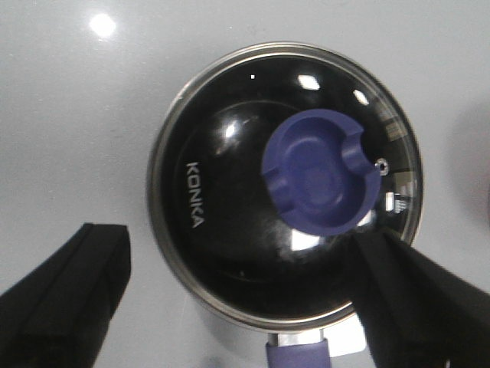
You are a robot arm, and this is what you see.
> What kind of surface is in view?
A plain, light grey surface
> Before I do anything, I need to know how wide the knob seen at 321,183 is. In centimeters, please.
Close to 5.1 cm.
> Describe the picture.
A pot with a shiny black KONKA lid and a purple knob sits on a grey surface, with dark gripper fingers at the lower left and right.
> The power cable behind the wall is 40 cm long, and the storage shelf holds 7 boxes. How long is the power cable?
The power cable is 40 cm long.
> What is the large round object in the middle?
A pot with a dark, shiny lid
